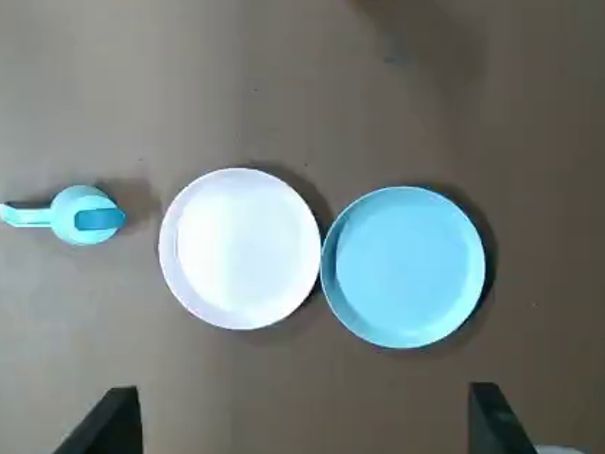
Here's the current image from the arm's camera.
Could you tell me how far apart the handle seen at 28,217 and the surface at 122,341 really are?
A. 18.0 centimetres B. 4.0 centimetres C. 8.5 centimetres D. 38.2 centimetres
=> A
Estimate the distance between the camera and the handle seen at 28,217.
A. 29.6 centimetres B. 14.2 centimetres C. 61.5 centimetres D. 127.9 centimetres
=> C
At what distance from the camera does the surface at 489,22 appear?
A. 88.8 centimetres B. 58.7 centimetres C. 134.2 centimetres
=> B
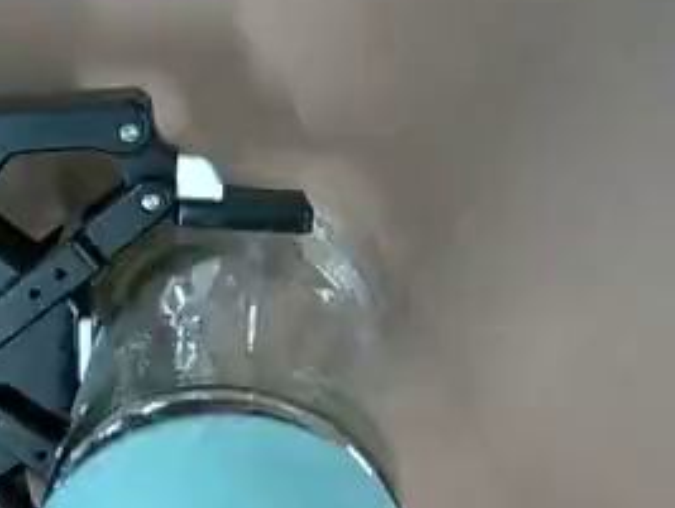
Could you tell me how far apart the jar seen at 236,324 and the surface at 491,372 really are?
A. 15.1 centimetres B. 8.5 centimetres
=> A
Estimate the distance between the camera and the surface at 44,49.
A. 29.4 centimetres B. 8.6 centimetres C. 54.6 centimetres D. 15.9 centimetres
=> A
At what distance from the camera does the jar seen at 236,324 appear?
A. 19.5 centimetres B. 27.7 centimetres
=> A
